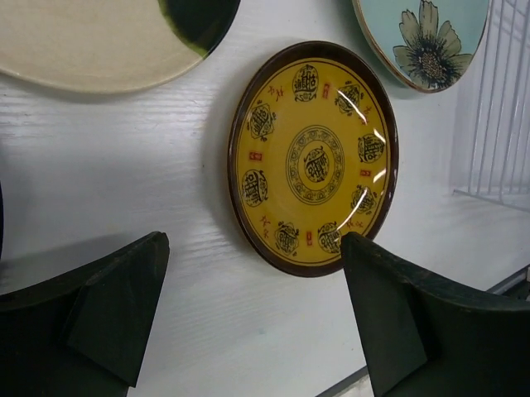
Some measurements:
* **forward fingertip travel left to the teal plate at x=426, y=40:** 195 millimeters.
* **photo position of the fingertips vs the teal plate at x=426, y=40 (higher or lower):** Lower.
